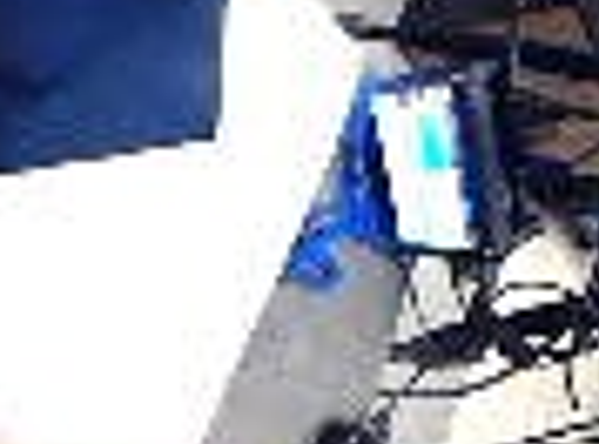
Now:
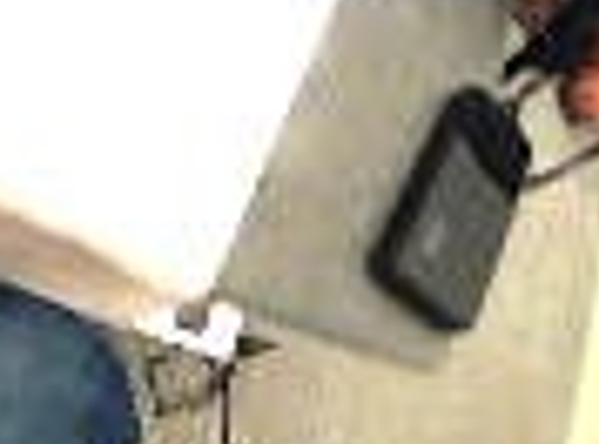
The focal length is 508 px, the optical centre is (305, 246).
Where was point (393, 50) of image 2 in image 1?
[279, 400]
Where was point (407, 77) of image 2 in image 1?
[289, 419]
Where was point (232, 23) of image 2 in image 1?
[127, 441]
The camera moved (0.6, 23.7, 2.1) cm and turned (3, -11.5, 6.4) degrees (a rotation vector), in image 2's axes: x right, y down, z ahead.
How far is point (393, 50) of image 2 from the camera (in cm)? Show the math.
Same point in image 1: (279, 400)
Lens distortion: too large to triangulate
Depth by eye ≈ 29.8 cm
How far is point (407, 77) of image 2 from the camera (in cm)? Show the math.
Same point in image 1: (289, 419)
Lens distortion: too large to triangulate
Depth by eye ≈ 30.0 cm
